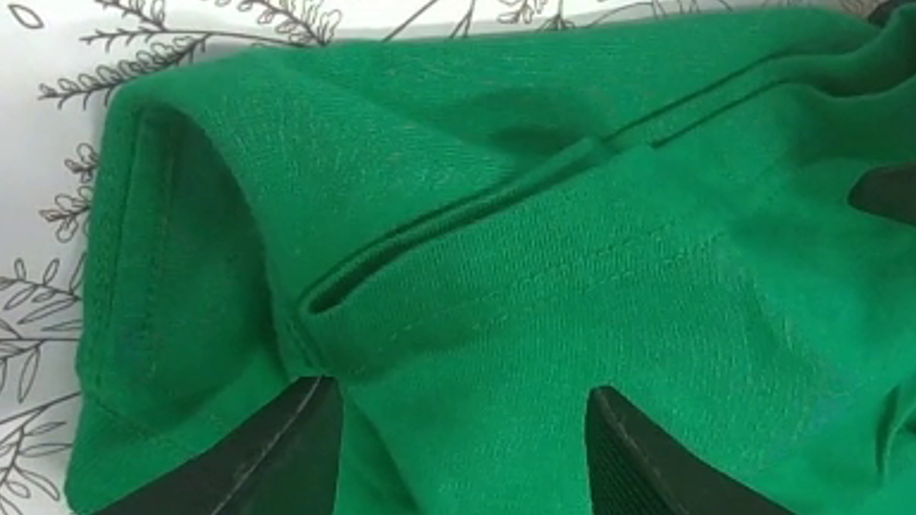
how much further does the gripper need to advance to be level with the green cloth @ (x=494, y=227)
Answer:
0.9 in
